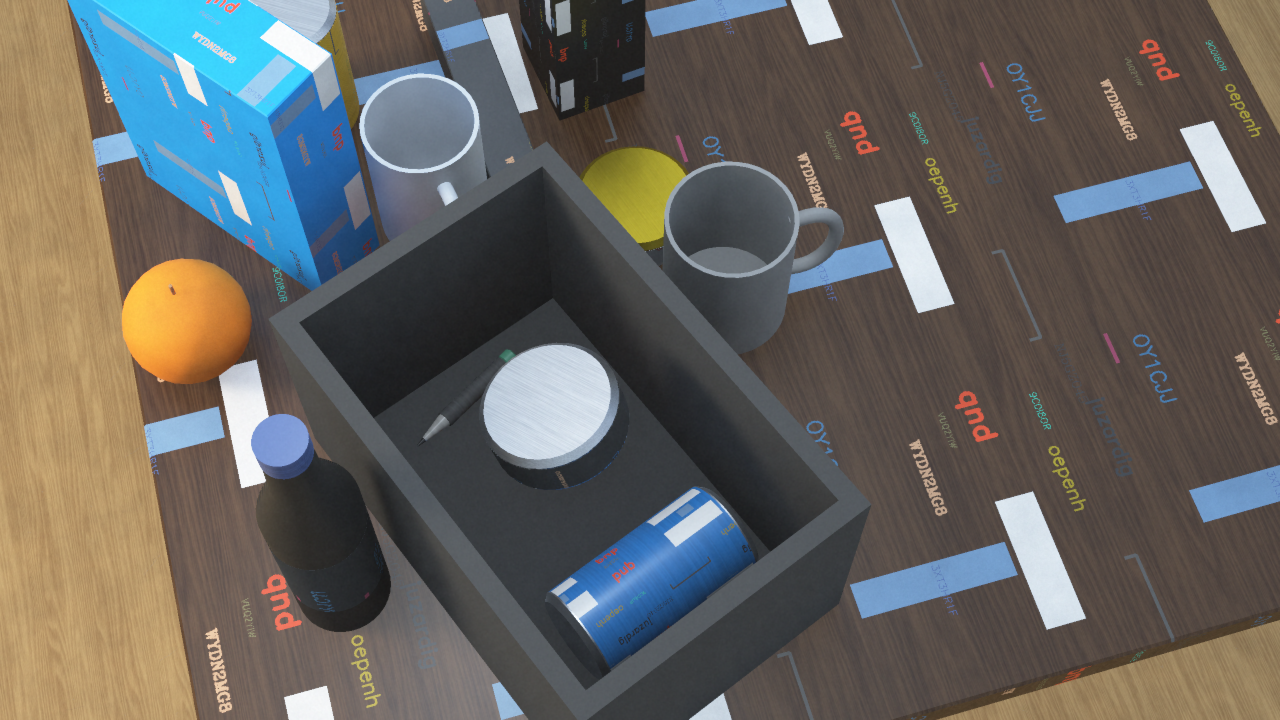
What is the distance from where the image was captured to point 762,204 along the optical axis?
1.171 m

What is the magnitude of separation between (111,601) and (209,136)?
112.0 cm

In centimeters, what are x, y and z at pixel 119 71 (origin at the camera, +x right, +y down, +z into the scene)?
(-33.1, -18.4, 112.4)

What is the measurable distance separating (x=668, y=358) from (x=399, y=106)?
0.268m

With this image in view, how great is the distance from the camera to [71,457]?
7.106 ft

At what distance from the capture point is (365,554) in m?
1.037

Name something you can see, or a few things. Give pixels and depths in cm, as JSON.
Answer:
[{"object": "can", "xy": [554, 416], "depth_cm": 102.6}, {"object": "marker", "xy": [466, 397], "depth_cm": 117.1}]

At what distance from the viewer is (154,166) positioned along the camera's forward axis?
1.234 meters

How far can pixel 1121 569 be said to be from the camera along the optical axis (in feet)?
3.725

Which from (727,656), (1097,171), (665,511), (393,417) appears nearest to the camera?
(727,656)

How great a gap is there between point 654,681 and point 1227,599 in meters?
0.407

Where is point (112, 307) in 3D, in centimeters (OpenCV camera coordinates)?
(-67.4, -6.7, 225.9)

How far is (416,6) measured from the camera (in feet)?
4.369

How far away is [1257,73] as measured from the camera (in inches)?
95.73

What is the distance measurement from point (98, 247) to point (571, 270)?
133.3 centimetres

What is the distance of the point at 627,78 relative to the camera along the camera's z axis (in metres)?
1.275

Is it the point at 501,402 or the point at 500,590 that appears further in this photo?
the point at 501,402

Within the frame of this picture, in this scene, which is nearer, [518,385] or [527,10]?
[518,385]
